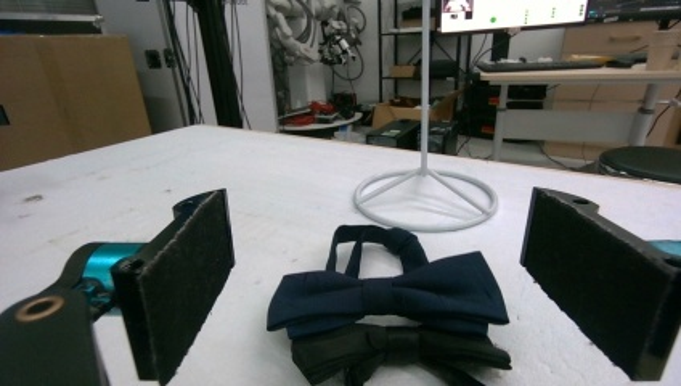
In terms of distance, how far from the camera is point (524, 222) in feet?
0.955

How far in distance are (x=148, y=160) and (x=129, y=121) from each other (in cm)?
163.5

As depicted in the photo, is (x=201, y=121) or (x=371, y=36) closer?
(x=201, y=121)

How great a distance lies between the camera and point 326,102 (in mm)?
3126

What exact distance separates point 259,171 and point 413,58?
9.758ft

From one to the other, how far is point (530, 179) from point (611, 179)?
78 millimetres

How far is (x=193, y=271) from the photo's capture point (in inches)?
3.08

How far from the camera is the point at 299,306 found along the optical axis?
0.175 m

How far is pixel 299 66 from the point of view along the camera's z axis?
9.770 feet

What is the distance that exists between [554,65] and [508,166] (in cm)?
123.6

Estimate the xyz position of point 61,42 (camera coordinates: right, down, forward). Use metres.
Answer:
(-1.274, -0.684, 1.585)

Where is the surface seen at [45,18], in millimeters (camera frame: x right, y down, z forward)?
(-1431, -843, 1687)

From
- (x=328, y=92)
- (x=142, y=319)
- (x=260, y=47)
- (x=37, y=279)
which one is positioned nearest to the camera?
(x=142, y=319)

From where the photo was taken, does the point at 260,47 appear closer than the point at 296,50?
Yes

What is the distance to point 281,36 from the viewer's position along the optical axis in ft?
8.648

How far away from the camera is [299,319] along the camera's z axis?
16.9 cm

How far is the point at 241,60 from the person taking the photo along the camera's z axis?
233.3 centimetres
